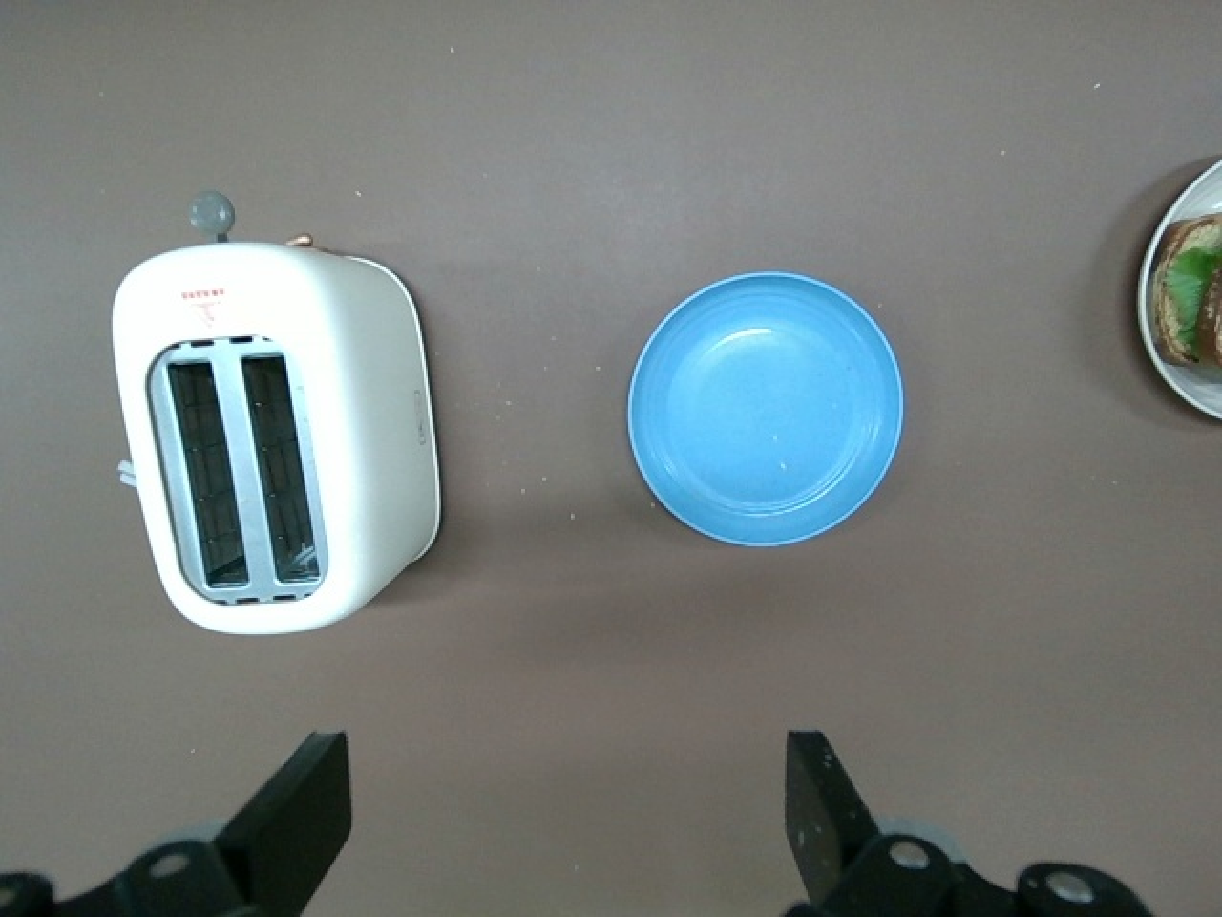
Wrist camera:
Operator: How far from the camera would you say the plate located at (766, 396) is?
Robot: around 0.549 m
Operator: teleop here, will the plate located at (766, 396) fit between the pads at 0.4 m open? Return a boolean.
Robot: true
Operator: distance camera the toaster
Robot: around 0.425 m
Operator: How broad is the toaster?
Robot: around 0.186 m
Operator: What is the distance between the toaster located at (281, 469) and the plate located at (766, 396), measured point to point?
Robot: around 0.333 m
